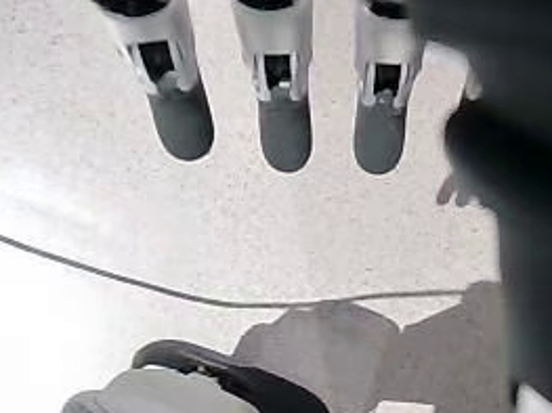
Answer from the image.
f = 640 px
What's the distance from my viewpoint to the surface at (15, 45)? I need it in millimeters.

629 mm.

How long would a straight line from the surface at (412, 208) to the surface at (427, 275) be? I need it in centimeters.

6.8 cm.

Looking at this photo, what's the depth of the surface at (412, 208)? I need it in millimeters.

645 mm.

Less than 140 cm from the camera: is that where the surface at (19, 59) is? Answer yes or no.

Yes.

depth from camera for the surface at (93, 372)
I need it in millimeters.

573 mm.

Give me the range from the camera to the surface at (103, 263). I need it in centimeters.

60.0 cm.

